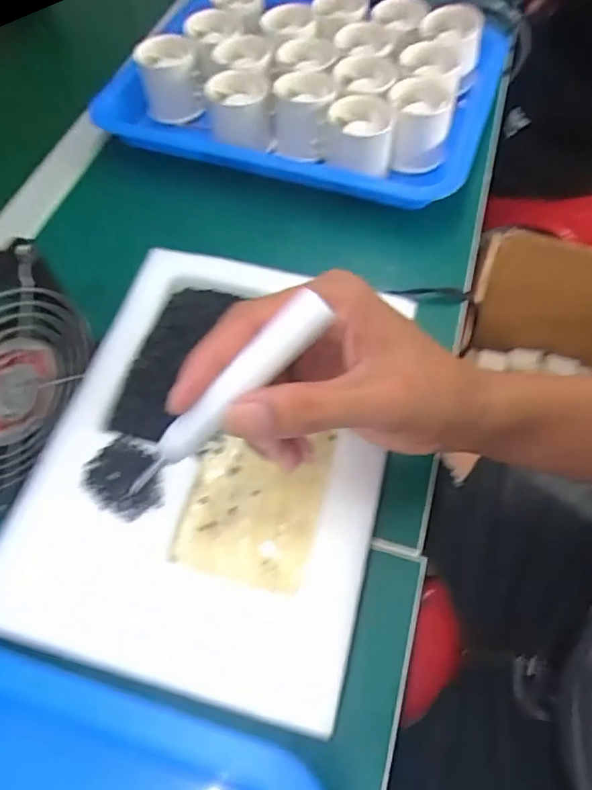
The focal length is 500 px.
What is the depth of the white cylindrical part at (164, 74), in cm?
44.4
